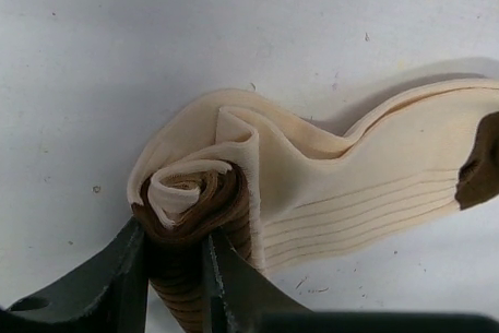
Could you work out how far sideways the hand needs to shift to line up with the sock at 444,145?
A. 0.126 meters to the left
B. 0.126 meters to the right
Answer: B.
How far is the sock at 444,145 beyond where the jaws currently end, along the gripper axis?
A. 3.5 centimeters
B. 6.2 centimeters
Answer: B.
